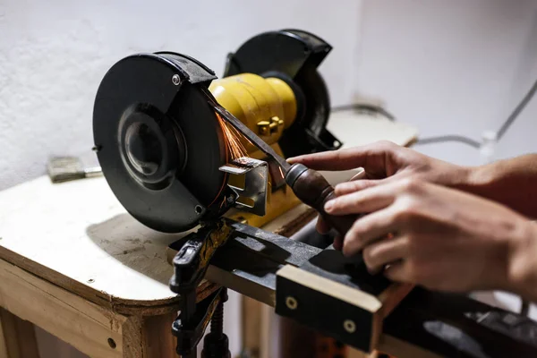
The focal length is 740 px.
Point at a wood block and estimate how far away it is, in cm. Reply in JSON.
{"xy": [338, 298], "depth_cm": 62.9}
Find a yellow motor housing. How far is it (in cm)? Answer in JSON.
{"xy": [264, 122], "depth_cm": 87.9}
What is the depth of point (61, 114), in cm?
102.5
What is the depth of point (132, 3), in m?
1.06
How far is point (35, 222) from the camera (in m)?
0.87
